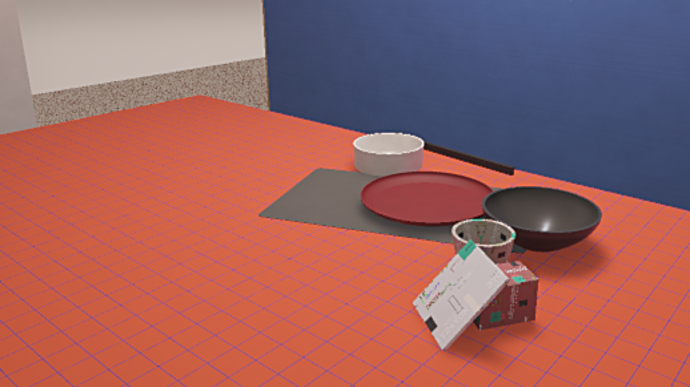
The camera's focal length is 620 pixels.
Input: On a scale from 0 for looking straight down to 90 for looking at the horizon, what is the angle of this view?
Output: 68 deg
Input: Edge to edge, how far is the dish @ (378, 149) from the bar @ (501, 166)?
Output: 53 mm
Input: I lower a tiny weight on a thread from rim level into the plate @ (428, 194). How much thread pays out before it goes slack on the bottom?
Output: 14 mm
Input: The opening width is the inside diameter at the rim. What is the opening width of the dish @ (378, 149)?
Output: 129 mm
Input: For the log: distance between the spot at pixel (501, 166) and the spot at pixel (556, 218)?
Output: 251 mm
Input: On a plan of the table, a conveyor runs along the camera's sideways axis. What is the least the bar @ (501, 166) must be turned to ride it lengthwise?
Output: 49 deg
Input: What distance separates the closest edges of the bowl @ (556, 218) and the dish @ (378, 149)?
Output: 246 mm
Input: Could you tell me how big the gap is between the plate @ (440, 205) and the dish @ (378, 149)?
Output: 32 mm
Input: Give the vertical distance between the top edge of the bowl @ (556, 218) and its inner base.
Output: 51 mm
